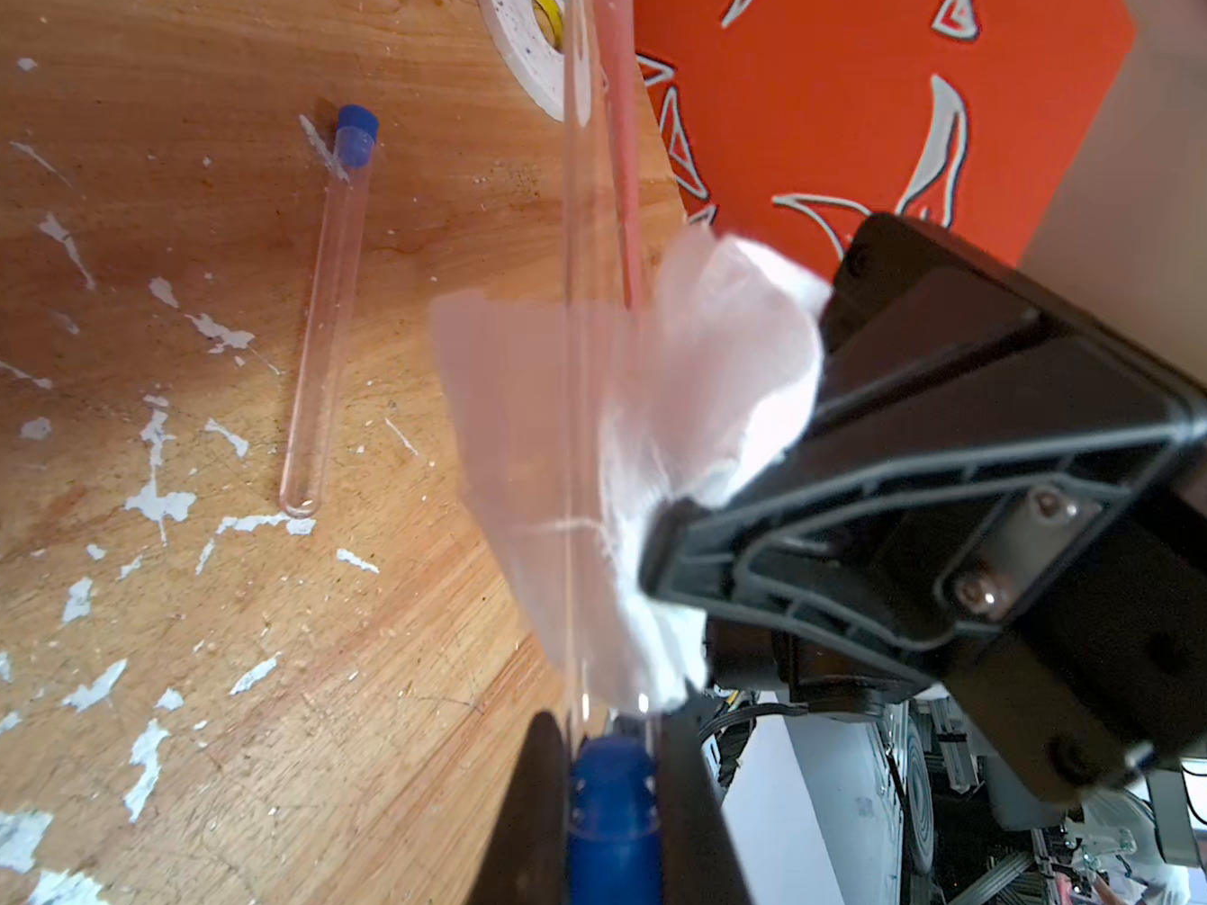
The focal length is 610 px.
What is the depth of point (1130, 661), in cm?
10.6
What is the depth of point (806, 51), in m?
0.57
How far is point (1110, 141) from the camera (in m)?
0.11
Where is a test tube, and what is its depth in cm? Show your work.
Location: (357, 125)
Endpoints: (299, 516), (360, 106)
Size in pixels = √((360 - 299)² + (516 - 106)²) = 415 px
Actual size ≈ 15.9 cm
Depth = focal length × actual size / size in pixels = 610 × 15.9 / 415 = 23.4 cm
